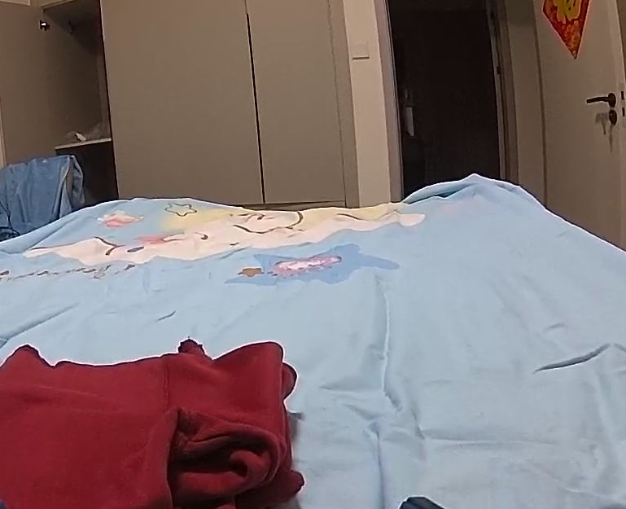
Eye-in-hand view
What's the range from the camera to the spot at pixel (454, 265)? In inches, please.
The spot at pixel (454, 265) sits about 35.4 inches away.
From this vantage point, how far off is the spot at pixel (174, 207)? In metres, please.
About 1.915 metres.
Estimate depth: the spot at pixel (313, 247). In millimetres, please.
The depth is 1200 millimetres.
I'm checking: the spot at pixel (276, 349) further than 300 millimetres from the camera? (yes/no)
yes
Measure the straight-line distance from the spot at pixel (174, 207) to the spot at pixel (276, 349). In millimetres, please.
Close to 1557 millimetres.
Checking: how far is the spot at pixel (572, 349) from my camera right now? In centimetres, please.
The spot at pixel (572, 349) sits about 55.5 centimetres away.
